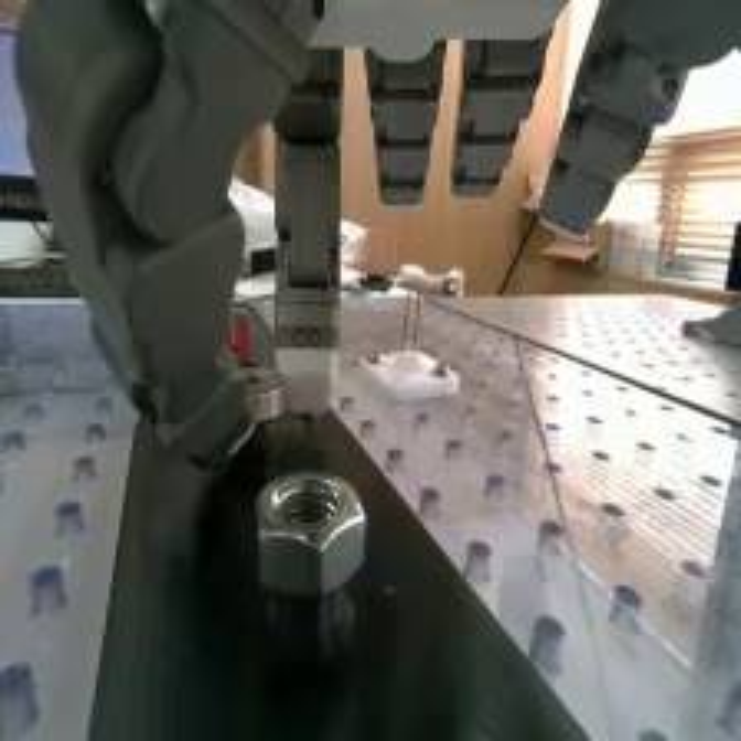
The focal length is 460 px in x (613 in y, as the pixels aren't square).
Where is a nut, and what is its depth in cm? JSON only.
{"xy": [309, 527], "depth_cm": 7.4}
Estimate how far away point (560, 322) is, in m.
0.41
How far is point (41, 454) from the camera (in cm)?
14.8
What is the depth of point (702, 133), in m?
2.47
